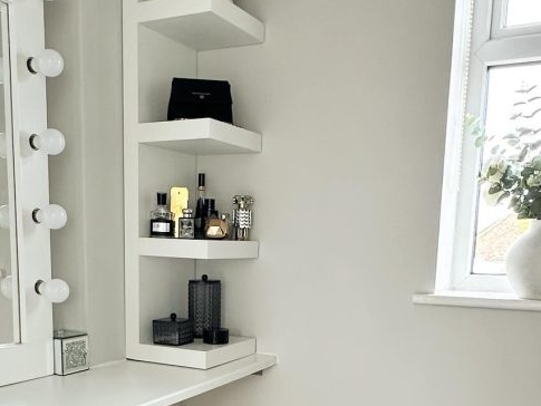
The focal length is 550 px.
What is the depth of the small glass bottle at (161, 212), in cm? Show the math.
Endpoints: (161, 192), (161, 238)
Physical size ≈ 14.7 cm
Size in the image = 238 - 192 = 46 px
Distance from the camera = focal length × physical size / size in the image = 550 × 14.7 / 46 = 175.8 cm
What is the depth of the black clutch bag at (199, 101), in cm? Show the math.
Endpoints: (168, 99), (232, 102)
Physical size ≈ 20.2 cm
Size in the image = √((232 - 168)² + (102 - 99)²) = 64 px
Distance from the camera = focal length × physical size / size in the image = 550 × 20.2 / 64 = 173.6 cm
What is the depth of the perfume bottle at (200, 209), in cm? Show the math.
Endpoints: (202, 172), (198, 238)
Physical size ≈ 22.4 cm
Size in the image = √((202 - 198)² + (238 - 172)²) = 66 px
Distance from the camera = focal length × physical size / size in the image = 550 × 22.4 / 66 = 186.7 cm
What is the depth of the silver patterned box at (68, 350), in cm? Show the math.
Endpoints: (67, 330), (67, 375)
Physical size ≈ 13.0 cm
Size in the image = 375 - 330 = 45 px
Distance from the camera = focal length × physical size / size in the image = 550 × 13.0 / 45 = 158.9 cm
